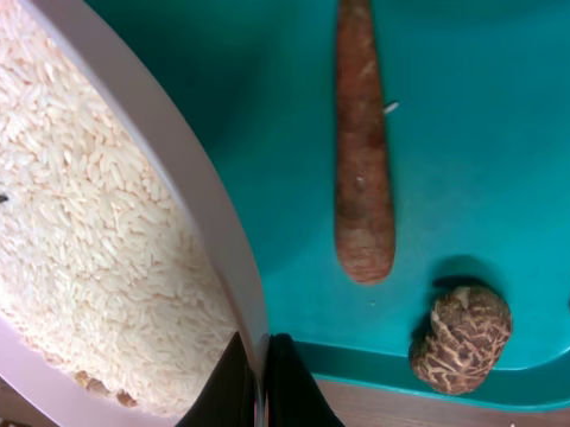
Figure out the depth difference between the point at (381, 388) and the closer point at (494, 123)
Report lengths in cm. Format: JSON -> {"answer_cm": 7.6}
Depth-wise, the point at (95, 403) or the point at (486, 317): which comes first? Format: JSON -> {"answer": "point at (95, 403)"}
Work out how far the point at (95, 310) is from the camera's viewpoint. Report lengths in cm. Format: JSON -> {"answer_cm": 11.0}
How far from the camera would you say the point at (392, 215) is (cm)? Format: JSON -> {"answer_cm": 17.6}
